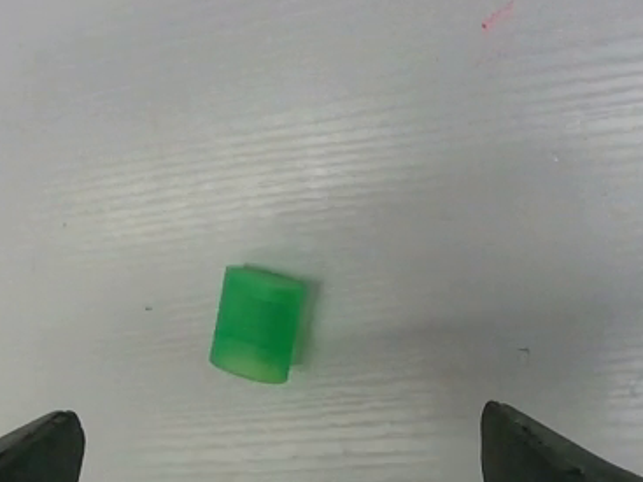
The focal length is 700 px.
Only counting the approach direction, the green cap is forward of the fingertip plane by 5.8 cm.
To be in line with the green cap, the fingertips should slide 0.7 cm to the left.
